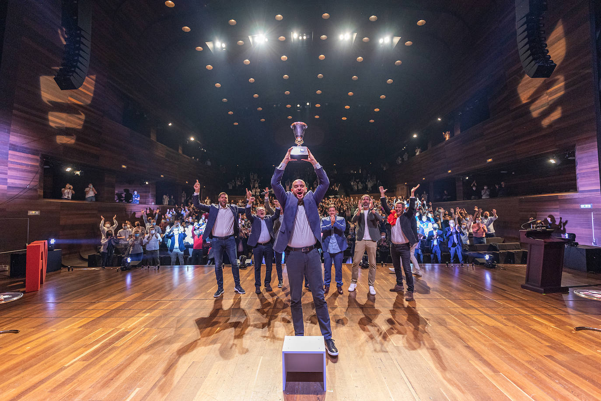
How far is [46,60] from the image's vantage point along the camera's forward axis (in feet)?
20.3

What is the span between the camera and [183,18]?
699 centimetres

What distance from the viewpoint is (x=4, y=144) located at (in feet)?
18.1

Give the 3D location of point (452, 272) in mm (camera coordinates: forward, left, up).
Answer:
(5387, -3279, -1552)

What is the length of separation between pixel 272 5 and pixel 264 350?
305 inches

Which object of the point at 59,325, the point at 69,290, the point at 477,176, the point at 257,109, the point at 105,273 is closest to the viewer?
the point at 59,325

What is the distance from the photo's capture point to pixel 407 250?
3.85m

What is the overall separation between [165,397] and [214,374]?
359 mm

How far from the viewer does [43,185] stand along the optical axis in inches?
287

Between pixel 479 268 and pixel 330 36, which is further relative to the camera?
pixel 330 36

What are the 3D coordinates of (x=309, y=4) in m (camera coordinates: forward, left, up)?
(6.50, -0.22, 5.10)

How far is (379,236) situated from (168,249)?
573cm

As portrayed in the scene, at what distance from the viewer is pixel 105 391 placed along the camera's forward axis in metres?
1.77

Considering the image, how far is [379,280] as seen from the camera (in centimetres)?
485

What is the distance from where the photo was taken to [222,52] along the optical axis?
814 centimetres

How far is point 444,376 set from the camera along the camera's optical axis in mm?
1910

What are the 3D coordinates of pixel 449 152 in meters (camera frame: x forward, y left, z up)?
(9.95, -5.91, 1.92)

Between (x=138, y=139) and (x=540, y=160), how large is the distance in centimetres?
1317

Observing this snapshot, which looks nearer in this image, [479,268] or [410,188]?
[479,268]

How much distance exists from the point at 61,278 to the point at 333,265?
6096 mm

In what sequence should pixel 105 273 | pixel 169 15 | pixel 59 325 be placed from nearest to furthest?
pixel 59 325 → pixel 105 273 → pixel 169 15

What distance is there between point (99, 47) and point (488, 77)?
1199cm

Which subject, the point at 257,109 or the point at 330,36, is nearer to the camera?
the point at 330,36
